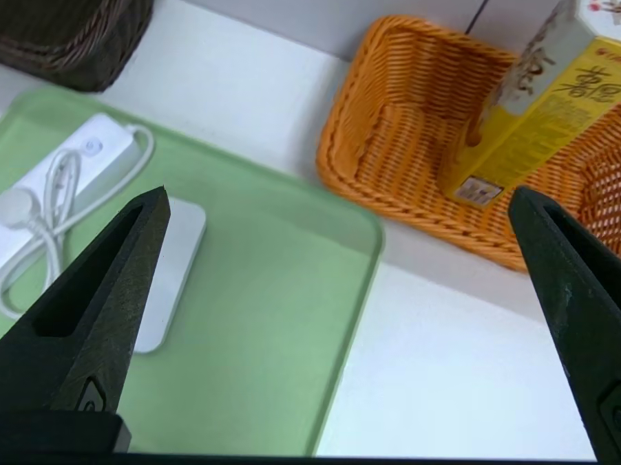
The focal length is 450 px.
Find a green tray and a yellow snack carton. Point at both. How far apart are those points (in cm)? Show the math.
Green tray: at (226, 395), depth ≈ 36.3 cm
Yellow snack carton: at (608, 39), depth ≈ 23.4 cm
Offset in the image plane ≈ 32.6 cm
Depth offset = 36.3 - 23.4 = 12.9 cm
Distance = √(offset in the image plane² + depth offset²) = √(32.6² + 12.9²) = 35.1 cm
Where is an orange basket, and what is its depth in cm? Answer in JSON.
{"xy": [425, 73], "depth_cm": 44.8}
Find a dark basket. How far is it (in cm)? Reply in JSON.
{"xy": [55, 22], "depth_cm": 47.1}
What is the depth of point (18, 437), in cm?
5.5
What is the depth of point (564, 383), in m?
0.392
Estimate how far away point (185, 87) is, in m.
0.472
